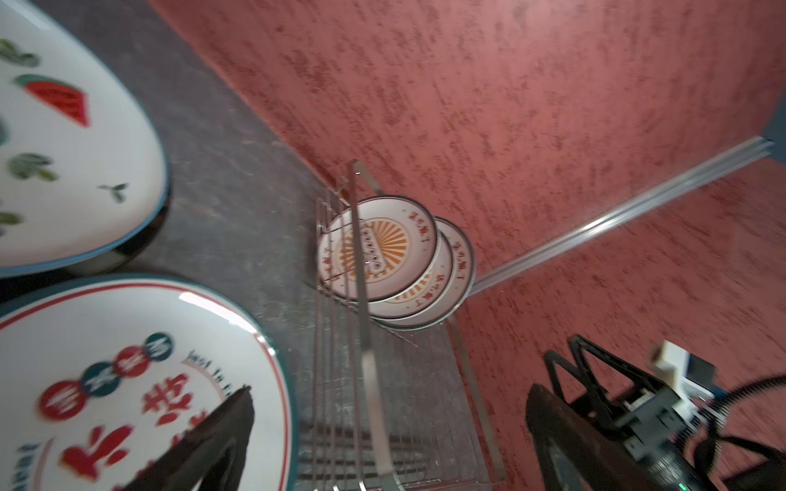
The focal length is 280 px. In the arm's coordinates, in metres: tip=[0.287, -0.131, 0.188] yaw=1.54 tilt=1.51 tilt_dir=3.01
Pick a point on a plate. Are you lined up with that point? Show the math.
Plate: pixel (127, 353)
Going straight down, the gripper lands: below the picture
Gap right in the picture ≈ -0.043 m
Gap up in the picture ≈ 0.061 m
Picture right, in the arm's axes = (cos(yaw), sin(yaw)) = (cos(1.54), sin(1.54)) = (0.031, 1.000)
Picture up, in the arm's axes = (-sin(yaw), cos(yaw)) = (-1.000, 0.031)
Move = gap right * picture right + gap up * picture up = -0.043 * (0.031, 1.000) + 0.061 * (-1.000, 0.031) = (-0.062, -0.041) m
Goal = tip + move = (0.287, -0.131) + (-0.062, -0.041) = (0.225, -0.172) m
Distance to move = sqrt((-0.062)^2 + (-0.041)^2) = 0.074 m
Lined up (within 0.02 m)? 0.074 >= 0.02, so no
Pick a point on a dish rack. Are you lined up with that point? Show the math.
Dish rack: pixel (353, 437)
Going straight down, the gripper lands: below the picture
Gap right in the picture ≈ 0.202 m
Gap up in the picture ≈ 0.107 m
Picture right, in the arm's axes = (cos(yaw), sin(yaw)) = (cos(1.54), sin(1.54)) = (0.031, 1.000)
Picture up, in the arm's axes = (-sin(yaw), cos(yaw)) = (-1.000, 0.031)
Move = gap right * picture right + gap up * picture up = 0.202 * (0.031, 1.000) + 0.107 * (-1.000, 0.031) = (-0.101, 0.205) m
Goal = tip + move = (0.287, -0.131) + (-0.101, 0.205) = (0.186, 0.074) m
Distance to move = sqrt((-0.101)^2 + 0.205^2) = 0.229 m
Lined up (within 0.02 m)? 0.229 >= 0.02, so no
